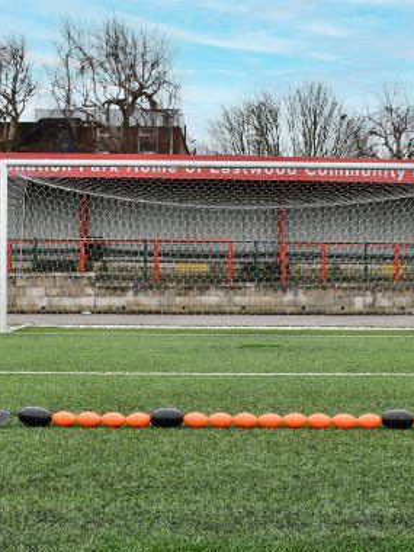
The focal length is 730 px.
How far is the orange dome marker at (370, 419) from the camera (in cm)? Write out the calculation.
Edge pixels: (356, 420), (382, 420)
Physical span parallel to the image plane ≈ 15.4 cm
Apparent span = 382 - 356 = 26 px
Depth = focal length × physical span / apparent span = 730 × 15.4 / 26 = 432.4 cm
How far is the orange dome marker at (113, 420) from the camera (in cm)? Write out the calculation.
Edge pixels: (100, 419), (125, 419)
Physical span parallel to the image plane ≈ 15.0 cm
Apparent span = 125 - 100 = 25 px
Depth = focal length × physical span / apparent span = 730 × 15.0 / 25 = 438.0 cm
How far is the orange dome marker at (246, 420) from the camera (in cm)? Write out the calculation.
Edge pixels: (233, 419), (257, 420)
Physical span parallel to the image plane ≈ 14.8 cm
Apparent span = √((257 - 233)² + (420 - 419)²) = 24 px
Depth = focal length × physical span / apparent span = 730 × 14.8 / 24 = 450.2 cm
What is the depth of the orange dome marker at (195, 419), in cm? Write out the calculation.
Edge pixels: (183, 419), (208, 419)
Physical span parallel to the image plane ≈ 15.0 cm
Apparent span = 208 - 183 = 25 px
Depth = focal length × physical span / apparent span = 730 × 15.0 / 25 = 438.0 cm
